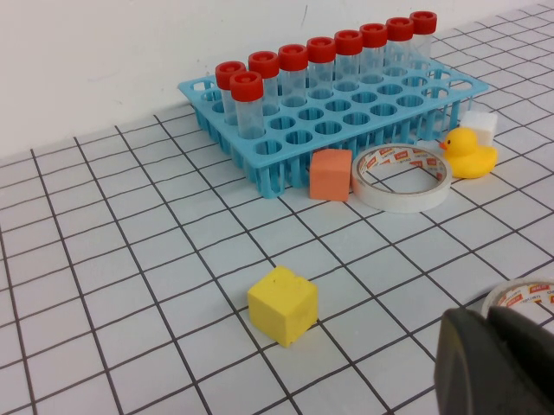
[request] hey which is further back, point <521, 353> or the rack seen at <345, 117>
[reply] The rack seen at <345, 117>
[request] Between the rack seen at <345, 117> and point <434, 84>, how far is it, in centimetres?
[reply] Approximately 12 centimetres
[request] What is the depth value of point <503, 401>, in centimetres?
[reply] Approximately 8 centimetres
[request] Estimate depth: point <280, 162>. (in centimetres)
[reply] Approximately 48 centimetres
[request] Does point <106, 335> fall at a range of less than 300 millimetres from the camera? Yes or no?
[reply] No
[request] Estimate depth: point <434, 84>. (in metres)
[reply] Approximately 0.57 metres
